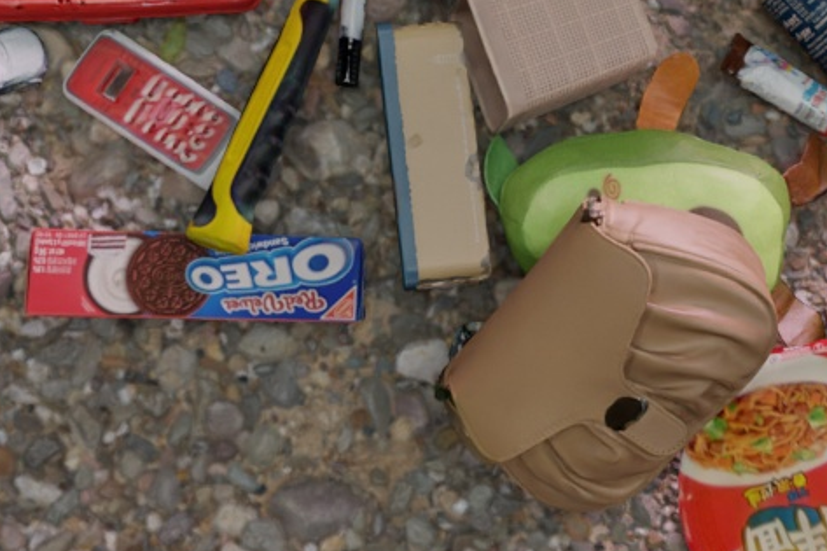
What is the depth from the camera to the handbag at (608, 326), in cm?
95.6
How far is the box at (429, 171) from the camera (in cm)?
103.4
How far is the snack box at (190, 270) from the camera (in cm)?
101.5
